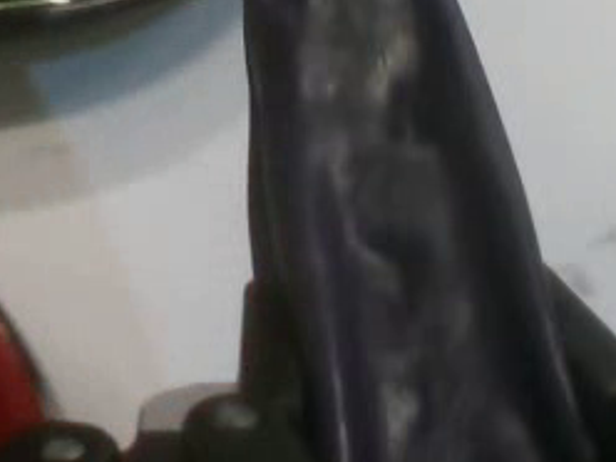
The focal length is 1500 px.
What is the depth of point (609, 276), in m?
0.354
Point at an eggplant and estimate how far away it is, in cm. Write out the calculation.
Pixel: (391, 222)
Endpoints: (252, 179), (498, 115)
Size in the image = sqrt((498 - 252)^2 + (179 - 115)^2) = 254 px
True size ≈ 2.9 cm
Depth = focal length * true size / size in the image = 1500 * 2.9 / 254 = 17.1 cm
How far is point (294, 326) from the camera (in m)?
0.162
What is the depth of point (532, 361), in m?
0.155
